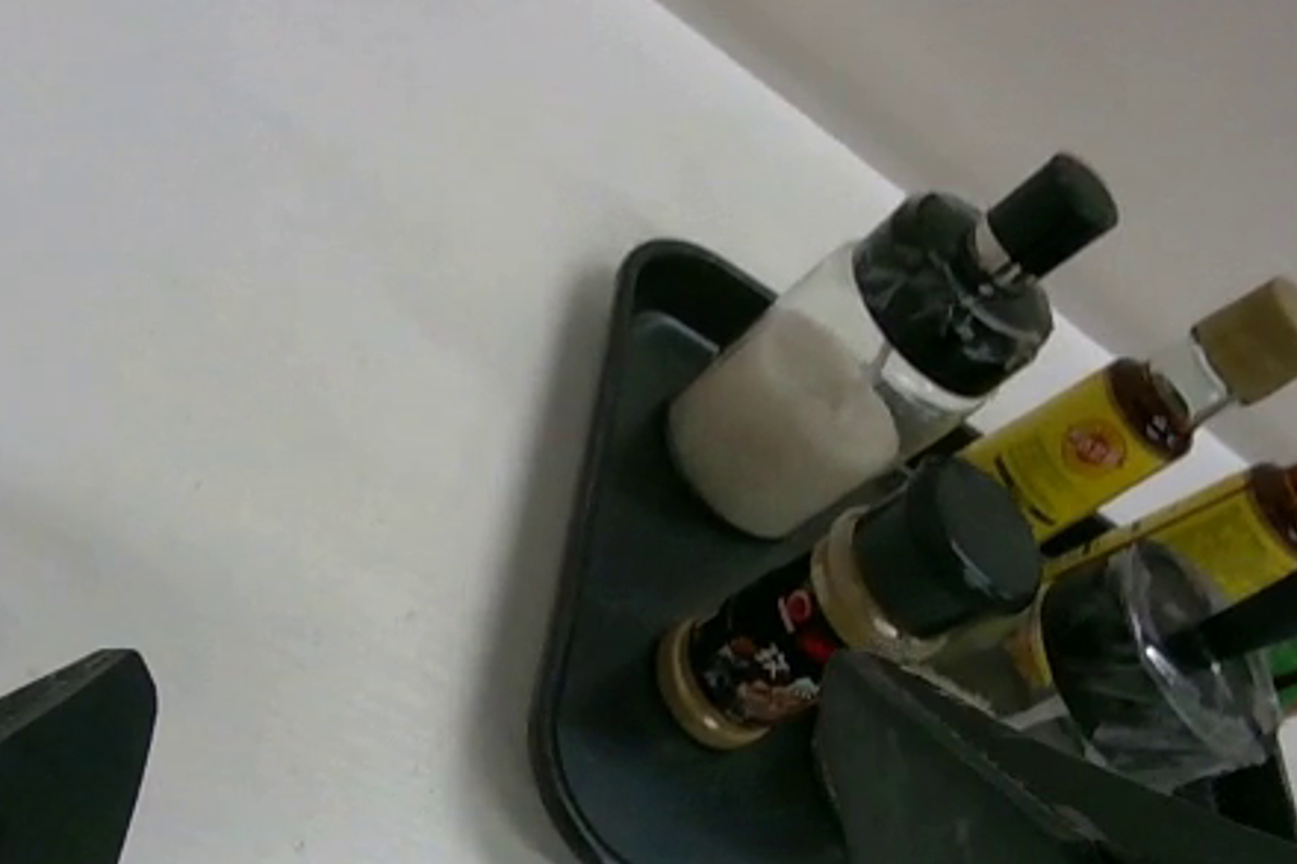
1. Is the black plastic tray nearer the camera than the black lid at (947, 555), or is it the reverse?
the black lid
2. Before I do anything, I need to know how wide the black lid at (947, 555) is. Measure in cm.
4.2 cm
